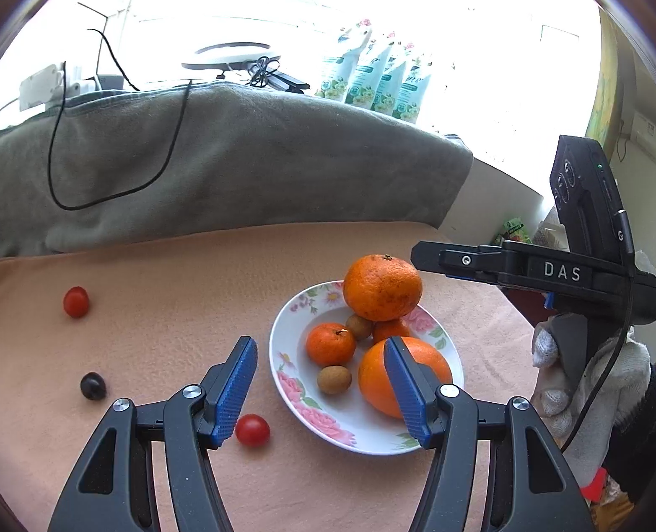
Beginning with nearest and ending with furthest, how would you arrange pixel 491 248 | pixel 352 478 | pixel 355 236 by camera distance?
pixel 491 248, pixel 352 478, pixel 355 236

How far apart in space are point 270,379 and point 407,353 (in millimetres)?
139

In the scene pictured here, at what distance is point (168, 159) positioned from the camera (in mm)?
204

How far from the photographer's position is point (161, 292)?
9.00 inches

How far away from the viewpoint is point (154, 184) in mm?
223

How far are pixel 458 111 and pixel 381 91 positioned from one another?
3.821 feet

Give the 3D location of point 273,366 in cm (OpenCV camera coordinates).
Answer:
(-3.9, 7.3, 17.3)

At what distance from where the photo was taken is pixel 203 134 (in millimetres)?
224

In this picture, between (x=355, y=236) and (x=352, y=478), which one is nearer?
(x=352, y=478)

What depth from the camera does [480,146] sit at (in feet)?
4.747

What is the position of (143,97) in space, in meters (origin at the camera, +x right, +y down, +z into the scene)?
(-0.187, -0.177, 0.171)

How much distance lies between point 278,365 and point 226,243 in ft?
0.613

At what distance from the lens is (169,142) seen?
0.686ft

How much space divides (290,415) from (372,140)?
1.096 ft

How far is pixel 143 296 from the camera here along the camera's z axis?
8.58 inches

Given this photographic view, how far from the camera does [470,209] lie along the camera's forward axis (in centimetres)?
54.9

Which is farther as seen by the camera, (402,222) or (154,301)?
(402,222)

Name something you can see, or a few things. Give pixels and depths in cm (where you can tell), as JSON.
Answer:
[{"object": "dark grape", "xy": [93, 385]}, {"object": "grey blanket", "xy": [242, 163], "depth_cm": 25.6}, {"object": "cherry tomato", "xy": [252, 430], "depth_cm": 14.3}, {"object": "small mandarin", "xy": [330, 343], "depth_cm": 19.8}, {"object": "white flowered plate", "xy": [284, 373], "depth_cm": 17.7}, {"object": "big rough orange", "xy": [382, 287], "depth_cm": 20.1}]
